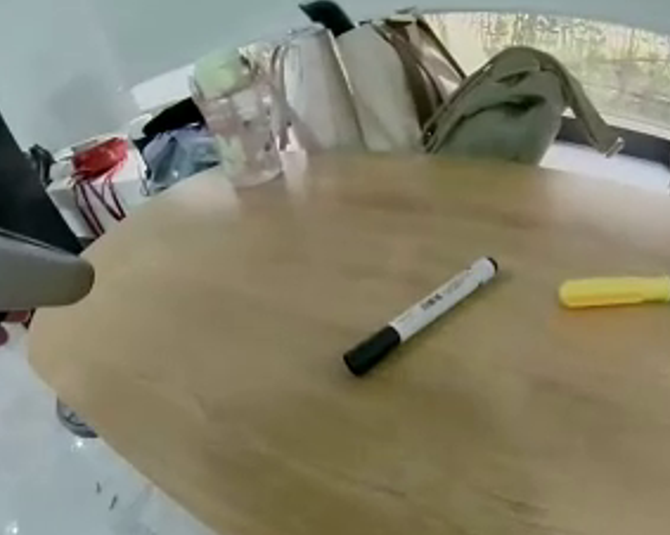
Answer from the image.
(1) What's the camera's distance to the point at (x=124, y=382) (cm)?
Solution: 26.8
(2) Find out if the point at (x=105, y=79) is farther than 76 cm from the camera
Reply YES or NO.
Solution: YES
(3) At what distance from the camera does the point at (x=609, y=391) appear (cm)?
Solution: 17.5
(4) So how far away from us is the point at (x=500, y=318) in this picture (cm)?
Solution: 24.0
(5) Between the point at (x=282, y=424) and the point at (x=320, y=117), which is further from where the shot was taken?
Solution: point at (x=320, y=117)
